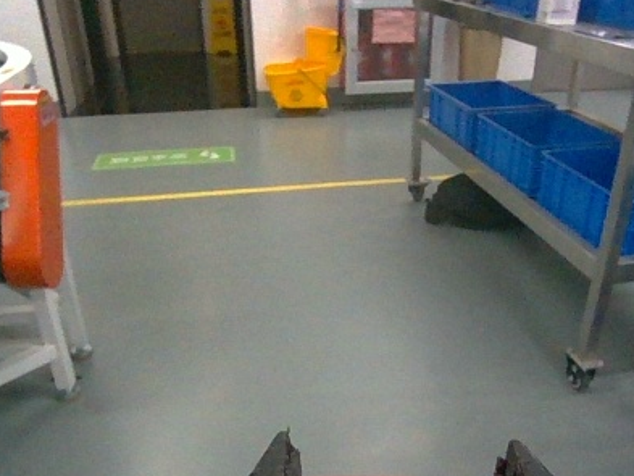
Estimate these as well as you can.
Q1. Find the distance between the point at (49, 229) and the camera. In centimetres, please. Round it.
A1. 147 cm from the camera.

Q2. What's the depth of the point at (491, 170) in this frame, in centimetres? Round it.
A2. Approximately 226 cm.

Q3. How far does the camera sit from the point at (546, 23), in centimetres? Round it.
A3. Roughly 191 cm.

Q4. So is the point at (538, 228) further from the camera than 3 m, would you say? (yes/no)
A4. no

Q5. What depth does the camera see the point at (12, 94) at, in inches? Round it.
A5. Somewhere near 57 in.

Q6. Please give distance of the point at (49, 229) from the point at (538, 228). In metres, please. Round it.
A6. My estimate is 1.33 m.

